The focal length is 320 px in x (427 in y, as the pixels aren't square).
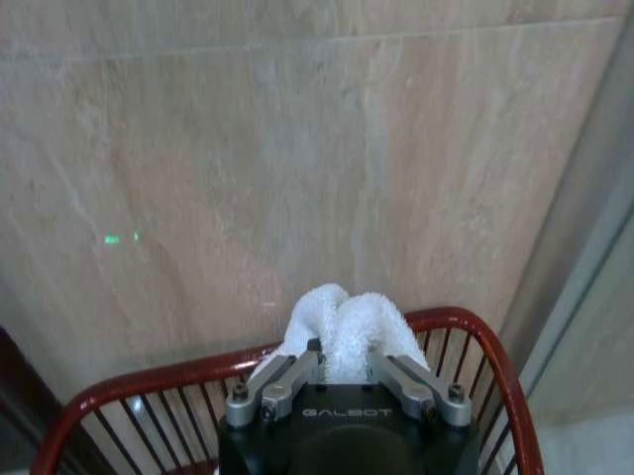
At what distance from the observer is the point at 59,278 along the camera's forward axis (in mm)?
266

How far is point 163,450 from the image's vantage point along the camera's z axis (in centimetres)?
37.3

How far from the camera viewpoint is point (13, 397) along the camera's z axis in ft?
1.007

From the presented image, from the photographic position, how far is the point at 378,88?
0.226 metres

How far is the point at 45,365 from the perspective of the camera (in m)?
0.309

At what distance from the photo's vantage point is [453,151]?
0.258 m

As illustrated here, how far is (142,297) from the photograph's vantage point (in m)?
0.287

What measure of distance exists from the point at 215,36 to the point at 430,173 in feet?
0.580

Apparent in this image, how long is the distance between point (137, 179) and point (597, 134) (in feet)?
1.117

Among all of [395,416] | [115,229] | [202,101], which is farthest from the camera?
[115,229]

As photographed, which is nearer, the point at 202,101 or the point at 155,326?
the point at 202,101

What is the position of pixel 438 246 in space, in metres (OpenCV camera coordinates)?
(0.111, 0.004, 0.304)

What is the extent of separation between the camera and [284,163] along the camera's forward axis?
0.800 ft

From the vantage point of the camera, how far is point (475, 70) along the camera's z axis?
22.8 cm

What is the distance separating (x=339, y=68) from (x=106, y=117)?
6.15 inches

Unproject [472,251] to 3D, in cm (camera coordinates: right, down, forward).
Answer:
(14.7, 0.7, 31.2)

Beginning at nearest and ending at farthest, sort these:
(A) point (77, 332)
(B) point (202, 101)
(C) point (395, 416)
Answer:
(C) point (395, 416), (B) point (202, 101), (A) point (77, 332)

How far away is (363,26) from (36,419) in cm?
41.8

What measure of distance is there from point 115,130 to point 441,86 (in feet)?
0.746

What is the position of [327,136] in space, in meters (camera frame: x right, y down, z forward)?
(0.005, -0.059, 0.238)

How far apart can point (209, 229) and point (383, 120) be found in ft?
0.498

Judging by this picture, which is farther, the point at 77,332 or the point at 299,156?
the point at 77,332

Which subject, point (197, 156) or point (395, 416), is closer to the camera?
point (395, 416)
